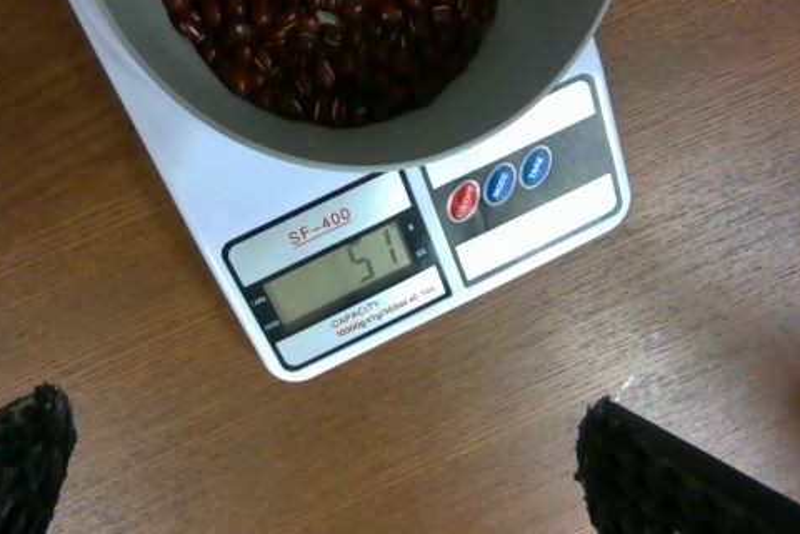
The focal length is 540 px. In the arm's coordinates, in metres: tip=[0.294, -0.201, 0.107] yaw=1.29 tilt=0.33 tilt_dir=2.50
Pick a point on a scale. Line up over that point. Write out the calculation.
Scale: pixel (347, 252)
Going straight down, the gripper lands at: (300, 290)
Gap right in the picture ≈ 0.017 m
Gap up in the picture ≈ 0.013 m
Picture right, in the arm's axes = (cos(yaw), sin(yaw)) = (cos(1.29), sin(1.29)) = (0.277, 0.961)
Picture up, in the arm's axes = (-sin(yaw), cos(yaw)) = (-0.961, 0.277)
Move = gap right × picture right + gap up × picture up = 0.017 × (0.277, 0.961) + 0.013 × (-0.961, 0.277) = (-0.008, 0.020) m
Goal = tip + move = (0.294, -0.201) + (-0.008, 0.020) = (0.286, -0.181) m
Distance to move = √((-0.008)² + 0.020²) = 0.022 m
Lined up to begin with (within 0.02 m)? 0.022 ≥ 0.02, so no
